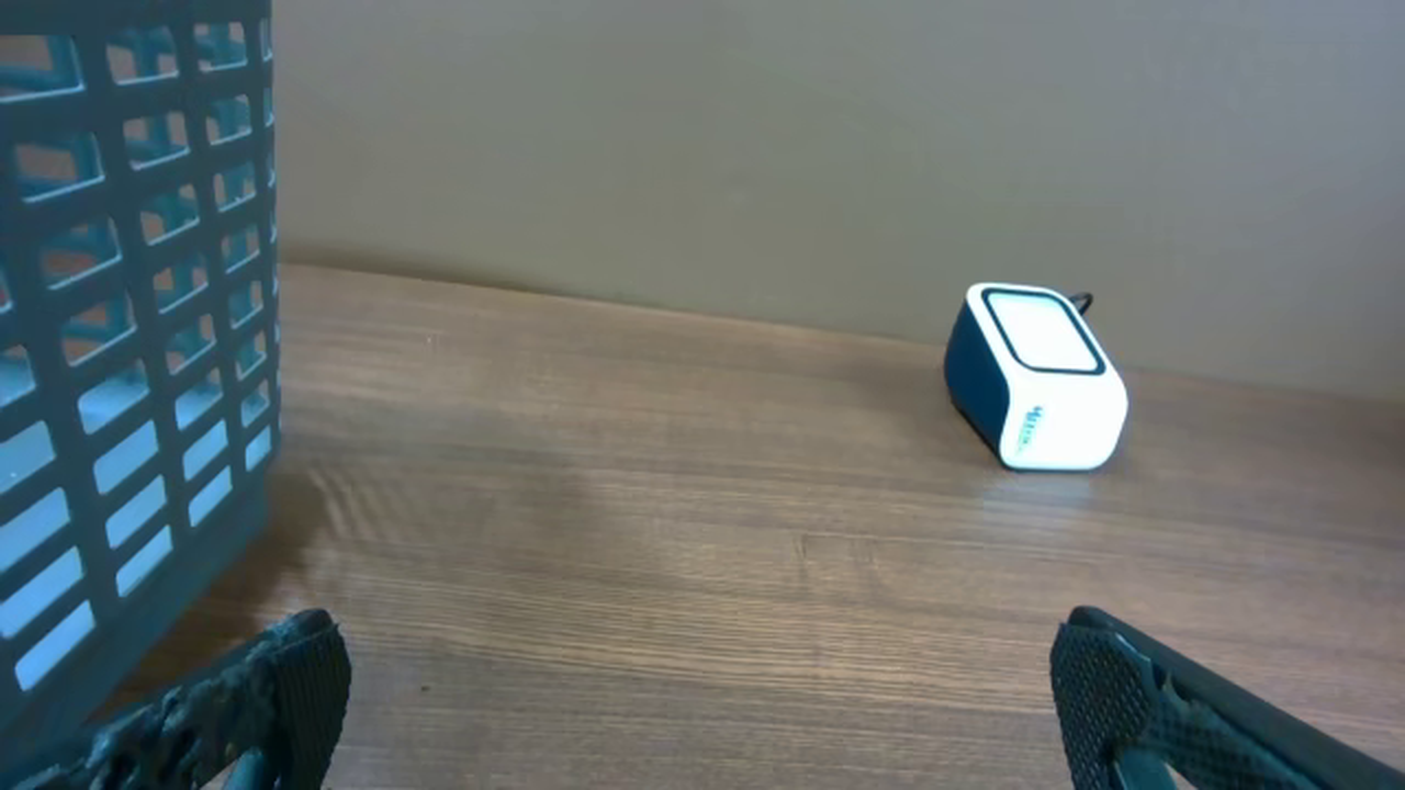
**Question:** How wide must the gripper open to fit around the white barcode scanner?
**Answer:** 11.8 cm.

**Question:** What distance is the white barcode scanner from the camera at?
**Answer:** 45.6 cm.

